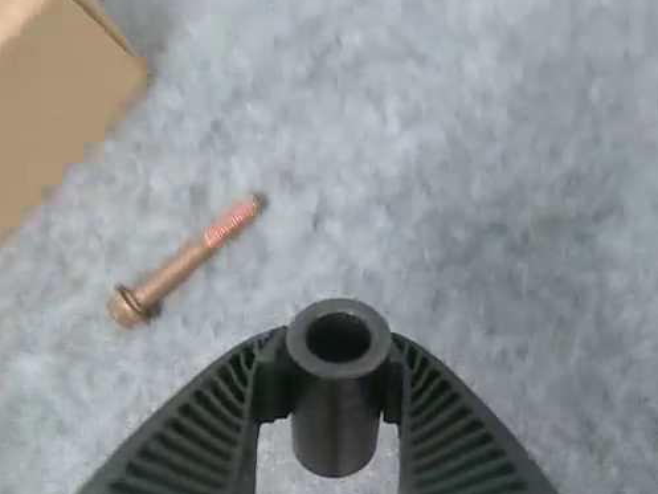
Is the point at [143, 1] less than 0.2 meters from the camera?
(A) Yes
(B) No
(B)
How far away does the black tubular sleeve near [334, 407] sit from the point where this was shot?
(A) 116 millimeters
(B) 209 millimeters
(A)
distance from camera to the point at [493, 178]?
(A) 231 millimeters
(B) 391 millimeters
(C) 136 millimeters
(A)
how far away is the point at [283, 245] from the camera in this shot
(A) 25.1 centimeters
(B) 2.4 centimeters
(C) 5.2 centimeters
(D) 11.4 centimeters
(A)
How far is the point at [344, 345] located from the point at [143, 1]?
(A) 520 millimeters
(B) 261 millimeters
(B)
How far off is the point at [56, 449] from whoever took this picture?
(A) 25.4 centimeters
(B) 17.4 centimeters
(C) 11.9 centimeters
(A)
